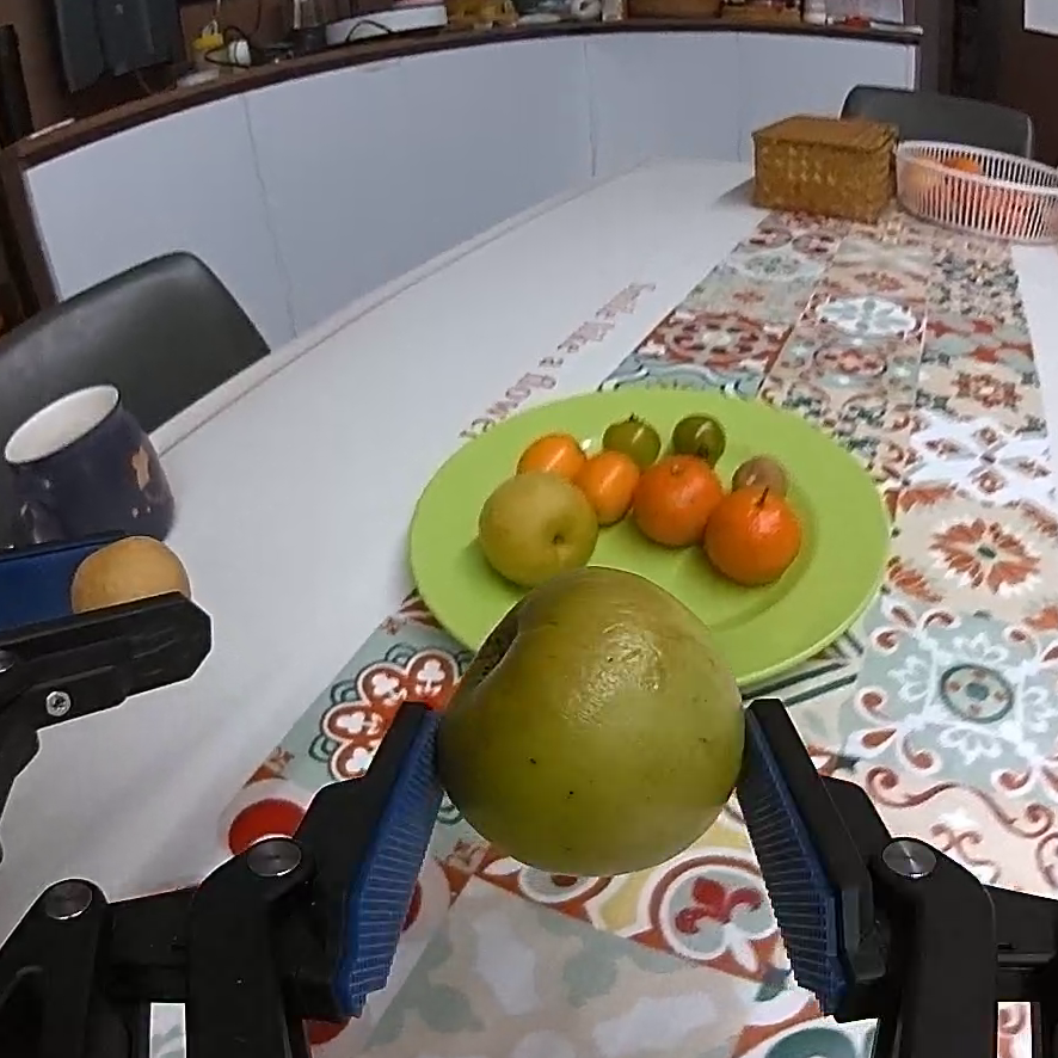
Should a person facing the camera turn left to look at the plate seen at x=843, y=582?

Yes

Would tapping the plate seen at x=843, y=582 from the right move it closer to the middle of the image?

Yes

